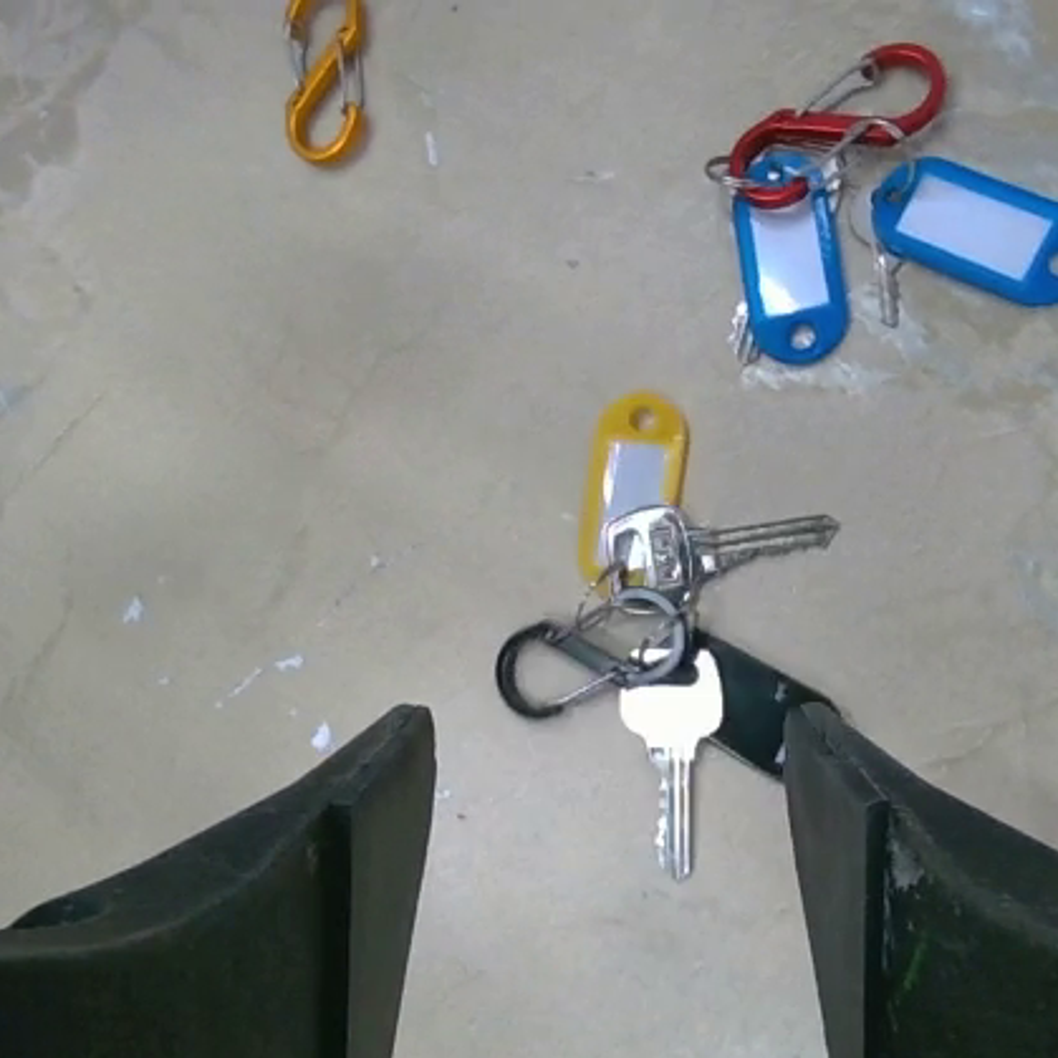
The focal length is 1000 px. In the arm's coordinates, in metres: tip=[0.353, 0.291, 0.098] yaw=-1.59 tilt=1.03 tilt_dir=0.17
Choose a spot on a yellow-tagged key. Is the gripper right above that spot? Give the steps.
Yellow-tagged key: at (640, 440)
Where the gripper would land: (720, 723)
Error right in the image: about -0.018 m
Error up in the image: about 0.067 m
Image right, in the arm's axes = (cos(yaw), sin(yaw)) = (cos(-1.59), sin(-1.59)) = (-0.019, -1.000)
Image up, in the arm's axes = (-sin(yaw), cos(yaw)) = (1.000, -0.019)
Move = error right * image right + error up * image up = -0.018 * (-0.019, -1.000) + 0.067 * (1.000, -0.019) = (0.067, 0.017) m
Target = tip + move = (0.353, 0.291) + (0.067, 0.017) = (0.420, 0.308) m
Length of the move = sqrt(0.067^2 + 0.017^2) = 0.069 m
Lined up (within 0.02 m)? 0.069 >= 0.02, so no
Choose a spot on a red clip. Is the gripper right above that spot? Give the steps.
Red clip: at (809, 124)
Where the gripper would land: (720, 723)
Error right in the image: about 0.025 m
Error up in the image: about 0.134 m
Image right, in the arm's axes = (cos(yaw), sin(yaw)) = (cos(-1.59), sin(-1.59)) = (-0.019, -1.000)
Image up, in the arm's axes = (-sin(yaw), cos(yaw)) = (1.000, -0.019)
Move = error right * image right + error up * image up = 0.025 * (-0.019, -1.000) + 0.134 * (1.000, -0.019) = (0.134, -0.028) m
Target = tip + move = (0.353, 0.291) + (0.134, -0.028) = (0.487, 0.263) m
Length of the move = sqrt(0.134^2 + (-0.028)^2) = 0.137 m
Lined up (within 0.02 m)? 0.137 >= 0.02, so no
